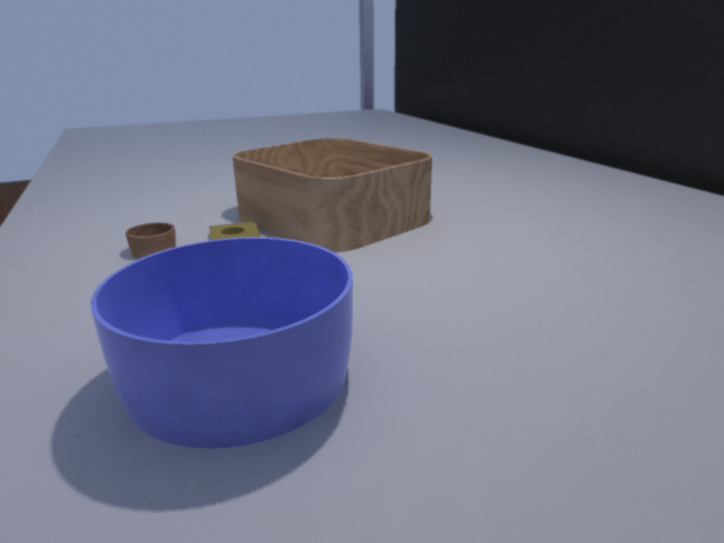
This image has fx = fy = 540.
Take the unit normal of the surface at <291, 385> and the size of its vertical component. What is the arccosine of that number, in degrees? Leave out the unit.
86

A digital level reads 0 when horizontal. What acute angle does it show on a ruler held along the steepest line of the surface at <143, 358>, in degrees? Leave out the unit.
89

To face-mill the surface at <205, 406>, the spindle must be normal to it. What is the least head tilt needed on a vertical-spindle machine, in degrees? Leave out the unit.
85

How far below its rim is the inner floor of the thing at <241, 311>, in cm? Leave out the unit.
5.8

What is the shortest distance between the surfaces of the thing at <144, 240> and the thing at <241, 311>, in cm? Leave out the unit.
15.2

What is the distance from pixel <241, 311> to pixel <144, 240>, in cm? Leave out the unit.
16.7

